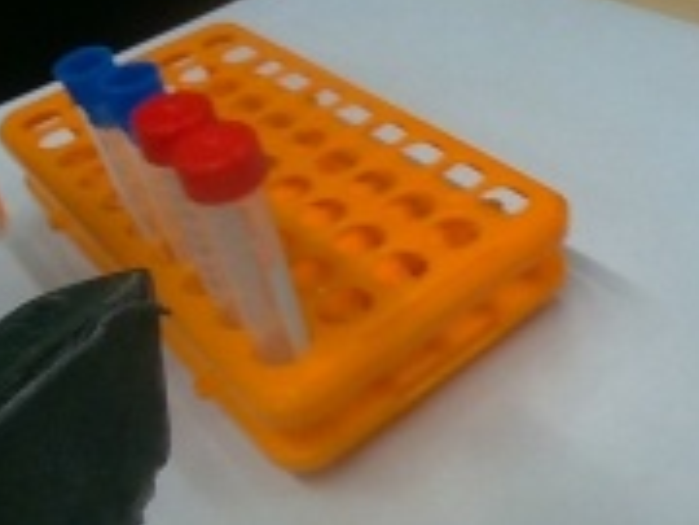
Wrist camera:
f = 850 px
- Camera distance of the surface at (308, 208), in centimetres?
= 30.8
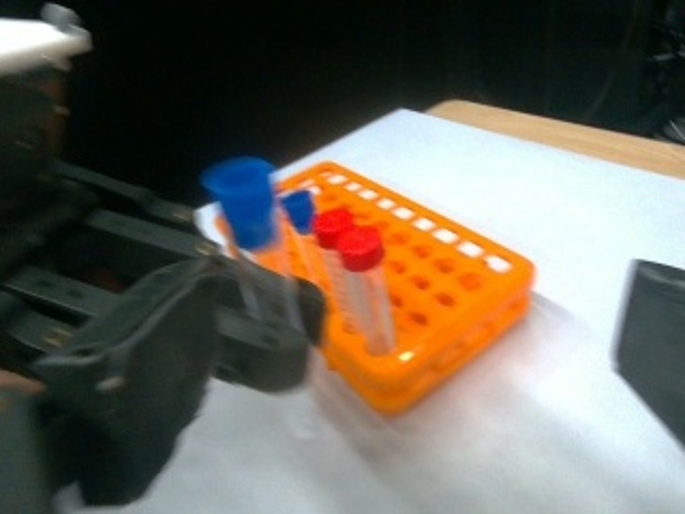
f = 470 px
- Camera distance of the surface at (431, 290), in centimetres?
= 27.4
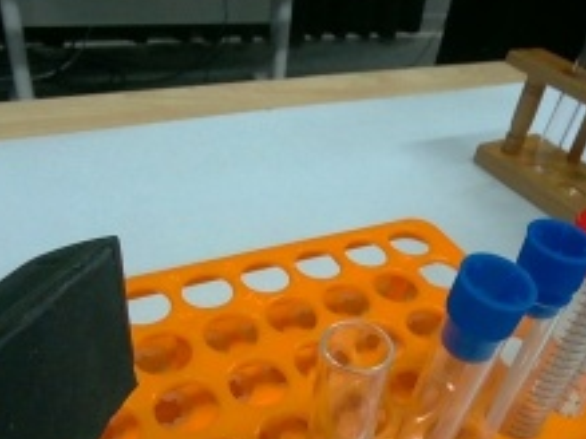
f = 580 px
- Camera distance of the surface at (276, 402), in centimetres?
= 17.4
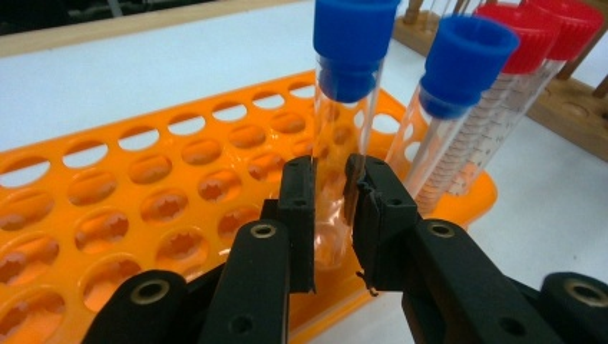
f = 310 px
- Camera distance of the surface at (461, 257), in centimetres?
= 6.3
